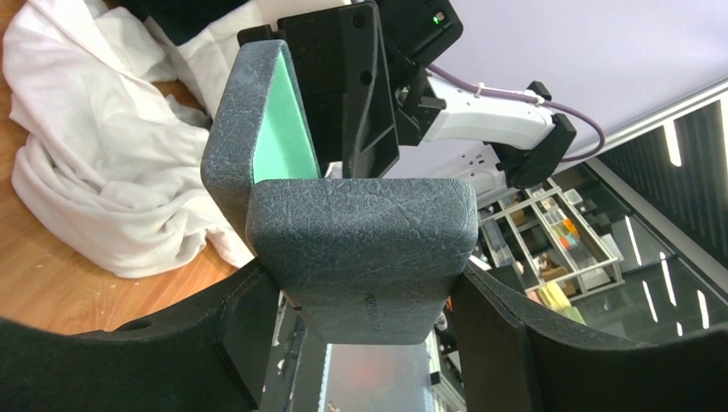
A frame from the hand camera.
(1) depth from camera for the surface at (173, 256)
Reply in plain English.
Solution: Somewhere near 14.1 in.
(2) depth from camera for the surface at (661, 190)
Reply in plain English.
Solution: Somewhere near 169.5 in.
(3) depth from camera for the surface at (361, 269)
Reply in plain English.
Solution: Somewhere near 4.5 in.
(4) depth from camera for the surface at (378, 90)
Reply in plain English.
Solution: Somewhere near 9.4 in.
